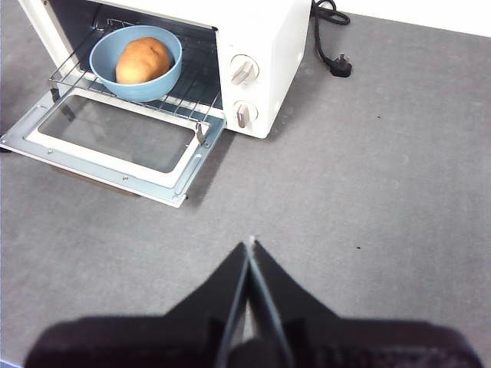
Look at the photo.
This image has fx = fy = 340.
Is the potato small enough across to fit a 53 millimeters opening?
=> nope
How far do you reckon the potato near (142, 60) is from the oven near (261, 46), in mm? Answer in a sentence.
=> The straight-line distance between the potato and the oven is 159 millimeters.
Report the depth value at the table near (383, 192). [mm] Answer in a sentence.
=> The range from the camera to the table is 508 millimeters.
